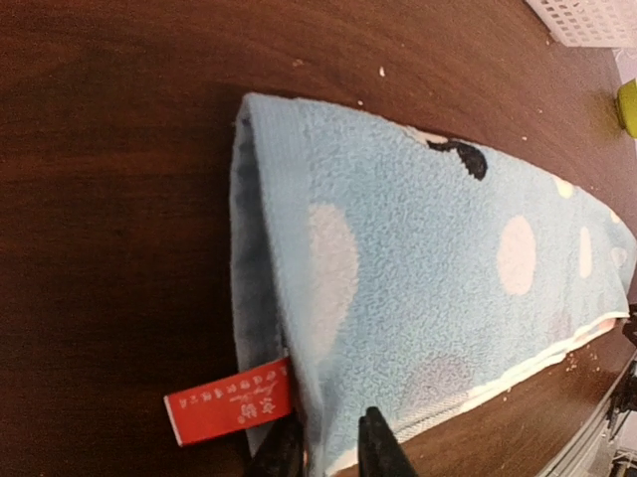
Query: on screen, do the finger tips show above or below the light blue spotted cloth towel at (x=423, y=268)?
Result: below
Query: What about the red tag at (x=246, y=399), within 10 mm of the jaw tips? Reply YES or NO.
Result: NO
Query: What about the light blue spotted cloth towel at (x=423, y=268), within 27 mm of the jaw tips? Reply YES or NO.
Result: NO
